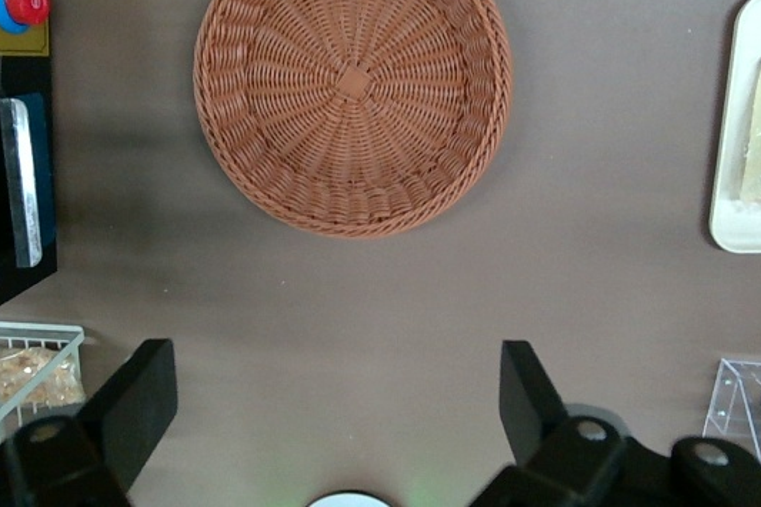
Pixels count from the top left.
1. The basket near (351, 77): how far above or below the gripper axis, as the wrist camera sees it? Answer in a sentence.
Relative to where the jaws point in the wrist view, the basket near (351, 77) is 8.0 cm up.
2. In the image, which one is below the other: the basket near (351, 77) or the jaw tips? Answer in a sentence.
In the image, the jaw tips are below the basket near (351, 77).
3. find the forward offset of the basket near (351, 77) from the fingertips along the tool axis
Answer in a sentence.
The along-axis distance from the fingertips to the basket near (351, 77) works out to 40.1 cm.
